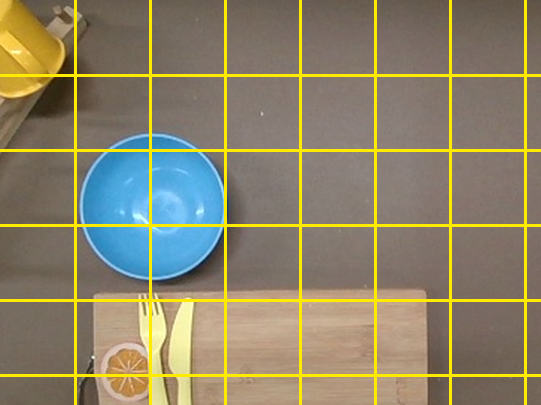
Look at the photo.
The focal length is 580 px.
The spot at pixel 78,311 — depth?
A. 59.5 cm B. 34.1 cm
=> A
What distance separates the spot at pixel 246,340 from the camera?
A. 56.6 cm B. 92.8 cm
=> A
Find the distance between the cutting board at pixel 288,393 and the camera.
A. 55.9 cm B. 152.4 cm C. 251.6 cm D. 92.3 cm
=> A
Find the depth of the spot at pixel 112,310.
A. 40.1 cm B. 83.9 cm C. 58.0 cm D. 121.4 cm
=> C
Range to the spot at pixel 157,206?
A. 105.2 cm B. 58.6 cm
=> B
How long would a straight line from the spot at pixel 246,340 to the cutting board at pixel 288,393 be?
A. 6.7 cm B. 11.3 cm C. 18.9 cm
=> A
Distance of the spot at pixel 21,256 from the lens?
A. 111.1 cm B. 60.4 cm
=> B
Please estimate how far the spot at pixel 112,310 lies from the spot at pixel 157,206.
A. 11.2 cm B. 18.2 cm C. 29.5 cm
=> A
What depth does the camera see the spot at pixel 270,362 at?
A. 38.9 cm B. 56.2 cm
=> B
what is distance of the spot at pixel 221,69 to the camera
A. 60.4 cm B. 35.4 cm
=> A
